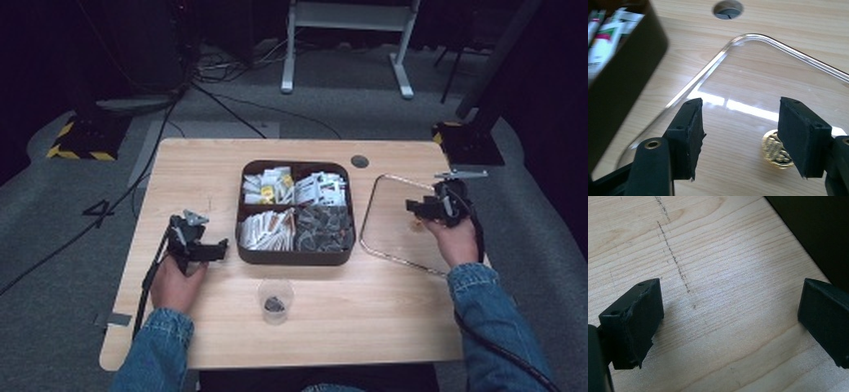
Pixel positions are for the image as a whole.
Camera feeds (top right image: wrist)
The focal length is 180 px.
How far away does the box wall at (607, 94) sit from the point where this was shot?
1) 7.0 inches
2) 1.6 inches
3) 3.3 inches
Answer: 1
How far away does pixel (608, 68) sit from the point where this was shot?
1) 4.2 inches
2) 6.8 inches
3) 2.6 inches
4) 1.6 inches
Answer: 2
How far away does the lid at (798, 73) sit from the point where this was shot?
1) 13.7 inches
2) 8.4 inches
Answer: 2
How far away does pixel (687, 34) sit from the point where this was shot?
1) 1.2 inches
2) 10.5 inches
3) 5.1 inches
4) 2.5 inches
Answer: 2
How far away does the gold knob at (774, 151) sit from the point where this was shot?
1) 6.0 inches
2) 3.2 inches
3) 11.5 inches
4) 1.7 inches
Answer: 1
